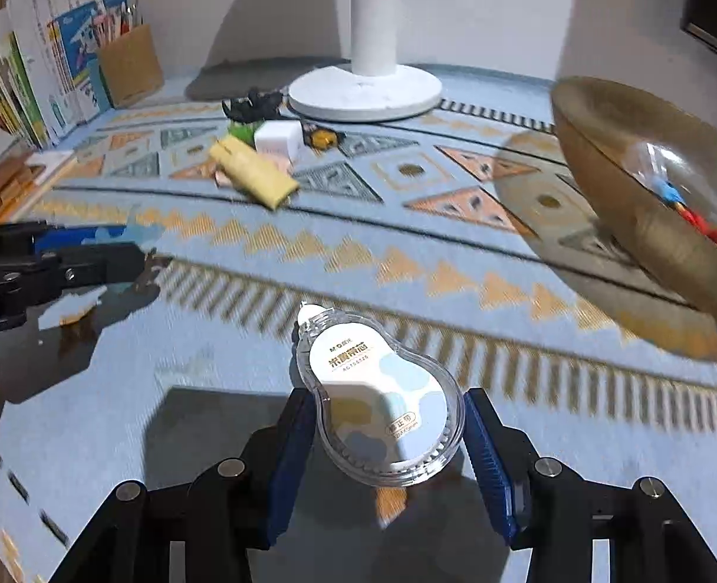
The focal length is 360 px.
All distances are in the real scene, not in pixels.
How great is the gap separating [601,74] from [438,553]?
1.547 ft

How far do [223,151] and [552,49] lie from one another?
366 millimetres

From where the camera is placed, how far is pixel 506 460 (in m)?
0.073

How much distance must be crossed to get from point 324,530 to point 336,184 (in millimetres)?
203

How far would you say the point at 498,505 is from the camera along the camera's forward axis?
0.067 meters

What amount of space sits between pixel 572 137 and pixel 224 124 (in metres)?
0.313

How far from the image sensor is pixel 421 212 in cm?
21.6

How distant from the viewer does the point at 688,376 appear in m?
0.131

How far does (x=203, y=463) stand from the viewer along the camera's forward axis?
0.127 m

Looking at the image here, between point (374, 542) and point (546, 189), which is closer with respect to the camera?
point (374, 542)

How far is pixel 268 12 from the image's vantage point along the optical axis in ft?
1.235

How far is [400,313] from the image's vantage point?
0.557 feet

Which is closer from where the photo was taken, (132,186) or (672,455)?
(672,455)

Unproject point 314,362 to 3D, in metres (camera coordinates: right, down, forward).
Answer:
(-0.015, 0.023, 0.119)

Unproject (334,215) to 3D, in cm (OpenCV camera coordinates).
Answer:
(-1.5, -4.6, 21.8)

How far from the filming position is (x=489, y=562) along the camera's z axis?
98 millimetres

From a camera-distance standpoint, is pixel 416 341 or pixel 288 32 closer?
pixel 416 341

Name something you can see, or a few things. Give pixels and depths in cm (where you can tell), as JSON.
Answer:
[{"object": "patterned blue tablecloth", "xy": [440, 264], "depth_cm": 18.9}, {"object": "clear correction tape case", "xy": [387, 405]}]
